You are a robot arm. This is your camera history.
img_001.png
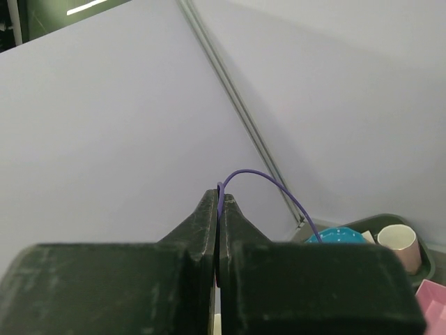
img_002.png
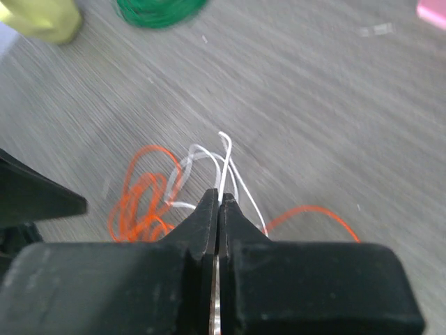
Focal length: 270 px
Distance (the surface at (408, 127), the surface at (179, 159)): 7.5 inches
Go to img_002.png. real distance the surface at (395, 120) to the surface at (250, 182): 4.8 inches
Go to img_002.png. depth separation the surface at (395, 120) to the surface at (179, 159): 2.4 inches
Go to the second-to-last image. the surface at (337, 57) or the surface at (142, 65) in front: The surface at (337, 57)
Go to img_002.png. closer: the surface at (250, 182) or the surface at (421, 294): The surface at (421, 294)
